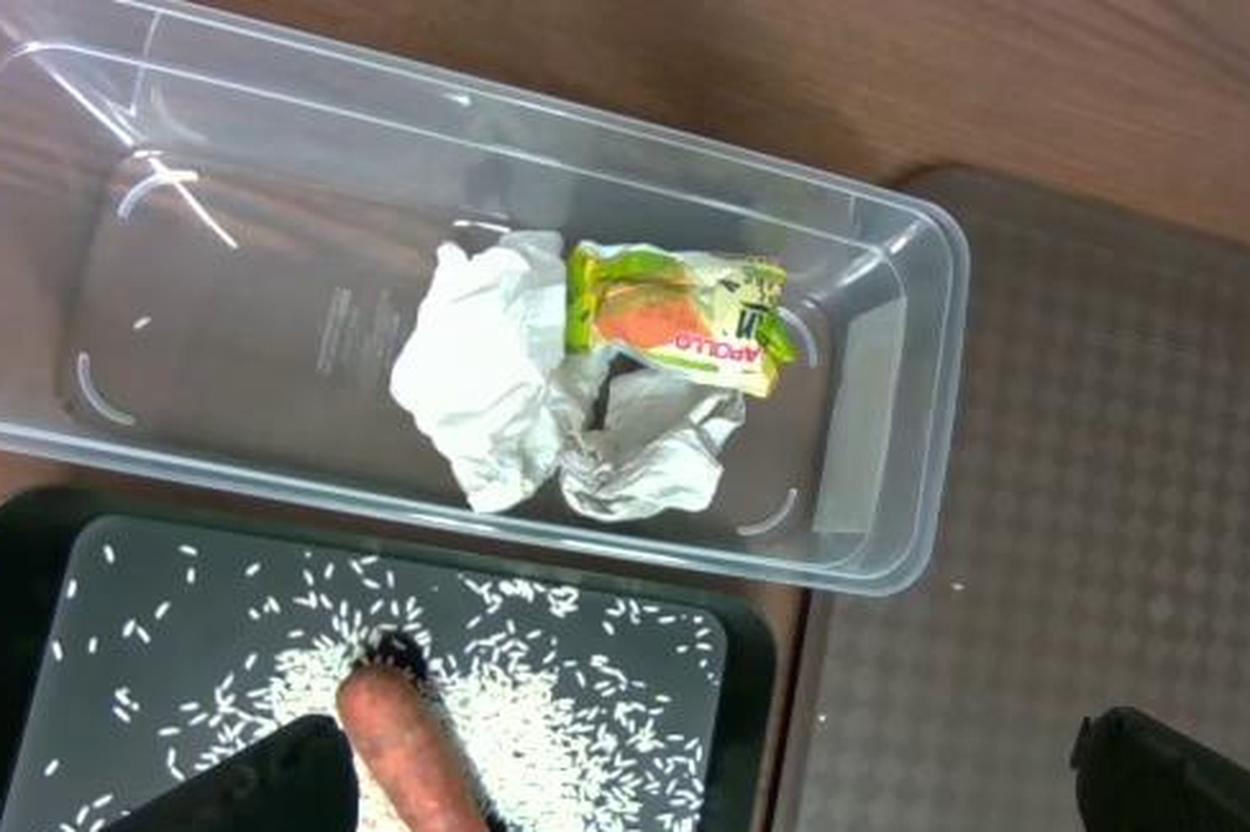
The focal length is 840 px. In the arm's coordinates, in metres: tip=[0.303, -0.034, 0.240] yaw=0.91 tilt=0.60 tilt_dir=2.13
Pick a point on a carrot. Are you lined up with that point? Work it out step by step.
Carrot: at (393, 730)
Where the gripper would land if it went straight down: (567, 609)
Error right in the image ≈ -0.061 m
Error up in the image ≈ -0.040 m
Image right, in the arm's axes = (cos(yaw), sin(yaw)) = (cos(0.91), sin(0.91)) = (0.614, 0.790)
Image up, in the arm's axes = (-sin(yaw), cos(yaw)) = (-0.790, 0.614)
Move = error right × image right + error up × image up = -0.061 × (0.614, 0.790) + (-0.040) × (-0.790, 0.614) = (-0.006, -0.073) m
Goal = tip + move = (0.303, -0.034) + (-0.006, -0.073) = (0.297, -0.107) m
Distance to move = √((-0.006)² + (-0.073)²) = 0.073 m
Lined up (within 0.02 m)? 0.073 ≥ 0.02, so no
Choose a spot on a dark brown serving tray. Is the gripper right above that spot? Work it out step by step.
Dark brown serving tray: at (1169, 572)
Where the gripper would land if it went straight down: (567, 609)
Error right in the image ≈ 0.282 m
Error up in the image ≈ 0.015 m
Image right, in the arm's axes = (cos(yaw), sin(yaw)) = (cos(0.91), sin(0.91)) = (0.614, 0.790)
Image up, in the arm's axes = (-sin(yaw), cos(yaw)) = (-0.790, 0.614)
Move = error right × image right + error up × image up = 0.282 × (0.614, 0.790) + 0.015 × (-0.790, 0.614) = (0.161, 0.232) m
Goal = tip + move = (0.303, -0.034) + (0.161, 0.232) = (0.464, 0.198) m
Distance to move = √(0.161² + 0.232²) = 0.282 m
Lined up (within 0.02 m)? 0.282 ≥ 0.02, so no
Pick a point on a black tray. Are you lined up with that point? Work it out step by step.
Black tray: at (1, 618)
Where the gripper would land if it went straight down: (567, 609)
Error right in the image ≈ -0.193 m
Error up in the image ≈ -0.002 m
Image right, in the arm's axes = (cos(yaw), sin(yaw)) = (cos(0.91), sin(0.91)) = (0.614, 0.790)
Image up, in the arm's axes = (-sin(yaw), cos(yaw)) = (-0.790, 0.614)
Move = error right × image right + error up × image up = -0.193 × (0.614, 0.790) + (-0.002) × (-0.790, 0.614) = (-0.117, -0.154) m
Goal = tip + move = (0.303, -0.034) + (-0.117, -0.154) = (0.186, -0.188) m
Distance to move = √((-0.117)² + (-0.154)²) = 0.193 m
Lined up (within 0.02 m)? 0.193 ≥ 0.02, so no
